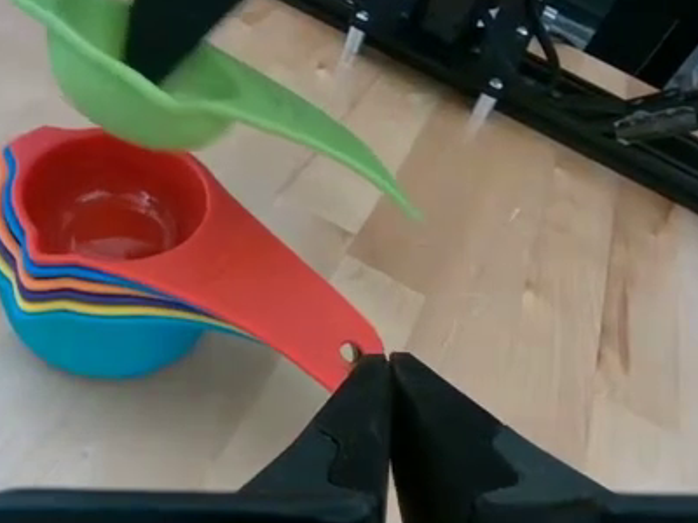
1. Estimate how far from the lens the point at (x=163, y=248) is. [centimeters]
20.5 centimeters
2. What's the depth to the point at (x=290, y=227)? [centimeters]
28.9 centimeters
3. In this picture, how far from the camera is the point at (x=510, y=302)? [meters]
0.304 meters
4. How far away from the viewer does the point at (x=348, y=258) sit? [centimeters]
28.8 centimeters
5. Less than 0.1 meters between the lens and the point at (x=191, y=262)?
No
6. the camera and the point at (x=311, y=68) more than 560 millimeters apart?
No
